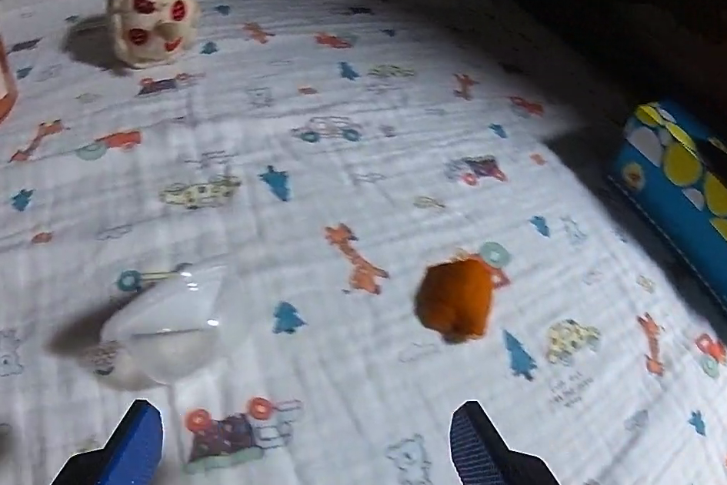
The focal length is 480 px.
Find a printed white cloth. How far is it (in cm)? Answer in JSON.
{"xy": [381, 96], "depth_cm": 37.2}
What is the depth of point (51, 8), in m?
0.40
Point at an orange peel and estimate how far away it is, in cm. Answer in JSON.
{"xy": [455, 299], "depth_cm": 24.2}
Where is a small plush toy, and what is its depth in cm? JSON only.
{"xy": [151, 18], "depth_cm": 31.2}
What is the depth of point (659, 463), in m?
0.21
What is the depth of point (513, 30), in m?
0.54
